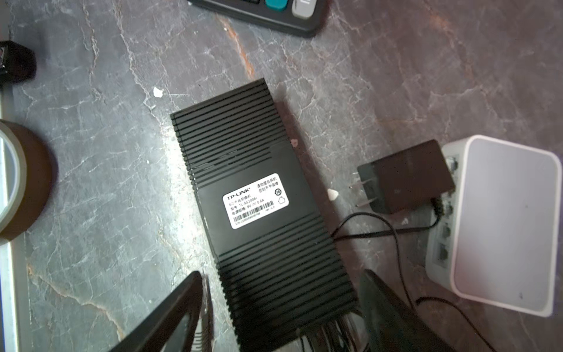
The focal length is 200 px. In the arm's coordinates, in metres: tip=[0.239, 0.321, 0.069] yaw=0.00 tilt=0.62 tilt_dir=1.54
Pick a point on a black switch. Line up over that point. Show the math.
Black switch: at (259, 198)
Spot straight below the gripper: (275, 271)
Offset right in the image: about -0.010 m
Offset up in the image: about 0.038 m
Image right, in the arm's axes = (cos(yaw), sin(yaw)) = (cos(0.00), sin(0.00)) = (1.000, 0.000)
Image up, in the arm's axes = (-sin(yaw), cos(yaw)) = (0.000, 1.000)
Move = offset right * image right + offset up * image up = -0.010 * (1.000, 0.000) + 0.038 * (0.000, 1.000) = (-0.010, 0.038) m
Goal = tip + move = (0.239, 0.321) + (-0.010, 0.038) = (0.229, 0.359) m
Length of the move = sqrt((-0.010)^2 + 0.038^2) = 0.039 m
Already lined up (within 0.02 m)? 0.039 >= 0.02, so no
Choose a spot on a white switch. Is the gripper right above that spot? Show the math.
White switch: at (503, 222)
Spot straight below the gripper: (275, 271)
Offset right in the image: about 0.153 m
Offset up in the image: about 0.022 m
Image right, in the arm's axes = (cos(yaw), sin(yaw)) = (cos(0.00), sin(0.00)) = (1.000, 0.000)
Image up, in the arm's axes = (-sin(yaw), cos(yaw)) = (0.000, 1.000)
Move = offset right * image right + offset up * image up = 0.153 * (1.000, 0.000) + 0.022 * (0.000, 1.000) = (0.153, 0.022) m
Goal = tip + move = (0.239, 0.321) + (0.153, 0.022) = (0.392, 0.343) m
Length of the move = sqrt(0.153^2 + 0.022^2) = 0.155 m
Lined up (within 0.02 m)? 0.155 >= 0.02, so no
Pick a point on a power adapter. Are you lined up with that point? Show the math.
Power adapter: at (405, 176)
Spot straight below the gripper: (275, 271)
Offset right in the image: about 0.087 m
Offset up in the image: about 0.051 m
Image right, in the arm's axes = (cos(yaw), sin(yaw)) = (cos(0.00), sin(0.00)) = (1.000, 0.000)
Image up, in the arm's axes = (-sin(yaw), cos(yaw)) = (0.000, 1.000)
Move = offset right * image right + offset up * image up = 0.087 * (1.000, 0.000) + 0.051 * (0.000, 1.000) = (0.087, 0.051) m
Goal = tip + move = (0.239, 0.321) + (0.087, 0.051) = (0.326, 0.372) m
Length of the move = sqrt(0.087^2 + 0.051^2) = 0.101 m
Lined up (within 0.02 m)? 0.101 >= 0.02, so no
